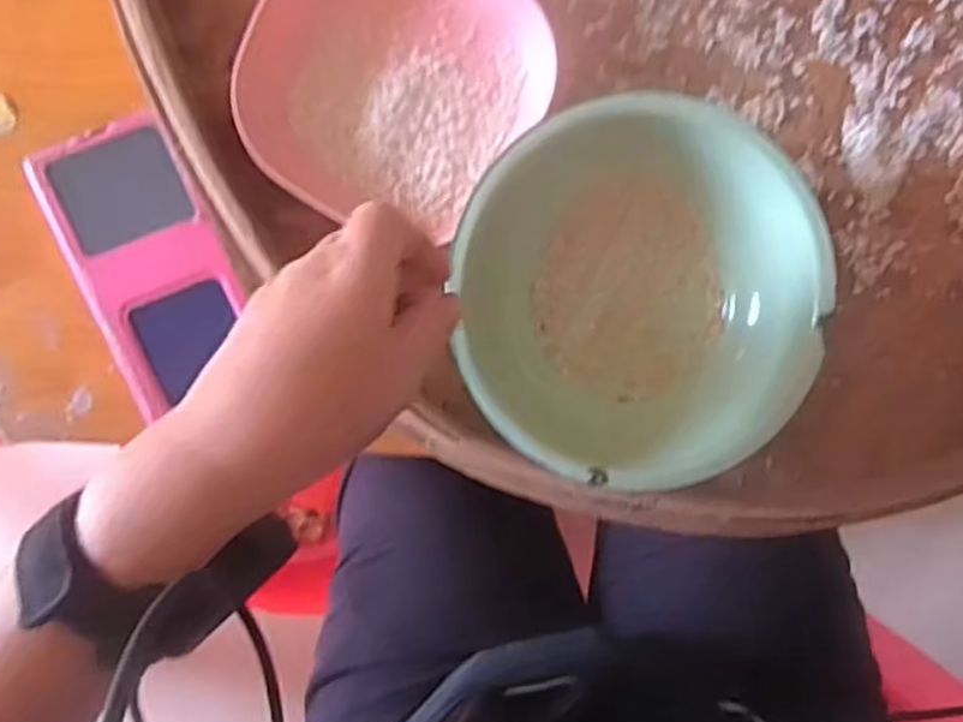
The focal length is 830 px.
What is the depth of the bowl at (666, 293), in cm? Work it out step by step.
Edge pixels: (644, 93), (644, 492)
Physical size ≈ 21.0 cm
Size in pixels = 492 - 93 = 399 px
Depth = focal length · physical size / size in pixels = 830 · 21.0 / 399 = 43.7 cm
